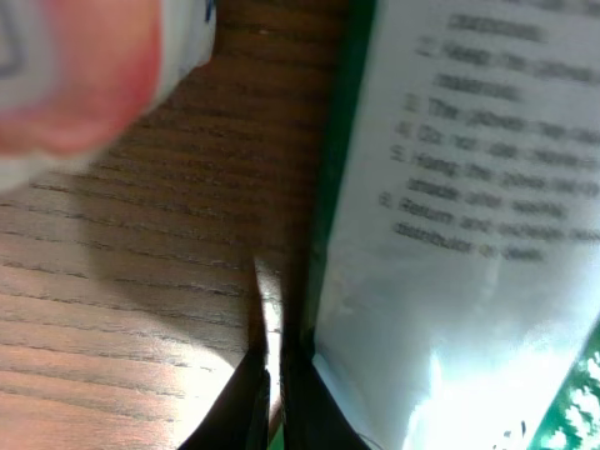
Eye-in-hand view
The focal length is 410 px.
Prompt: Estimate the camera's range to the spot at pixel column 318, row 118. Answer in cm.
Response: About 7.2cm

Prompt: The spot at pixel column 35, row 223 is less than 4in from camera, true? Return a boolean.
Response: True

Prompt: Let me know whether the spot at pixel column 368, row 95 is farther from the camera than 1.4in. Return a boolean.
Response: True

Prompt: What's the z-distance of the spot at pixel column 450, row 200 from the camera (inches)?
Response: About 2.9in

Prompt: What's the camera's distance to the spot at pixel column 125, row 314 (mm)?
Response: About 86mm

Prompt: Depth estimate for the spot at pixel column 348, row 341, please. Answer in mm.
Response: About 88mm

